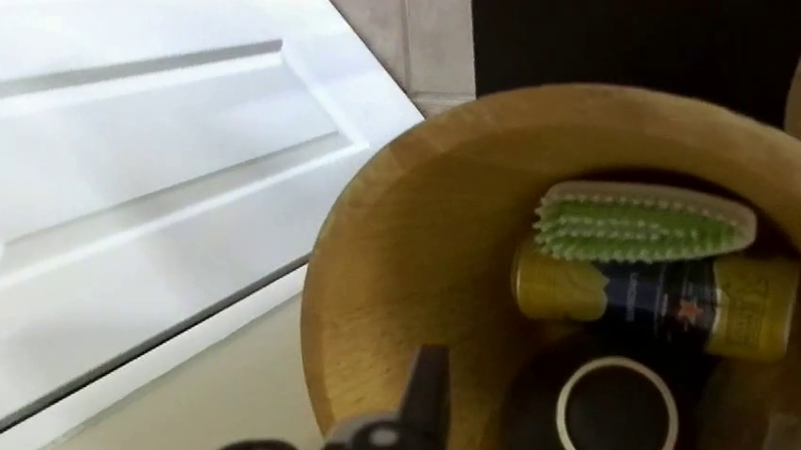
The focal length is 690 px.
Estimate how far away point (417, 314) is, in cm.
37.9
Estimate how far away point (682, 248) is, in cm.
32.8
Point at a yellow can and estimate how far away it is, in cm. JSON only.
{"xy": [716, 302], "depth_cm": 33.7}
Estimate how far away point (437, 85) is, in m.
1.321
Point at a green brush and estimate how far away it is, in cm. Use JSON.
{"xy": [607, 220], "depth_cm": 32.8}
